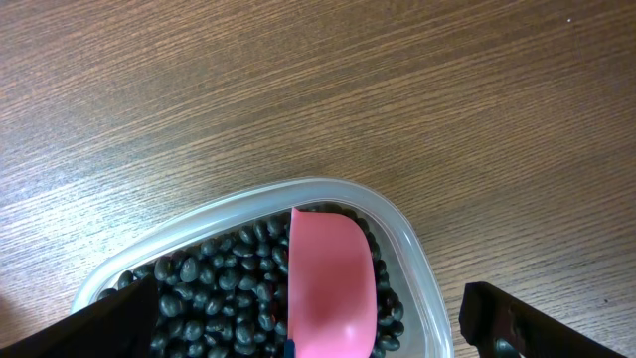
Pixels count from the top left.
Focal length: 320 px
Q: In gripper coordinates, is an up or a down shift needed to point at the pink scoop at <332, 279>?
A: down
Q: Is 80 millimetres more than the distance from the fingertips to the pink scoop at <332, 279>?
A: yes
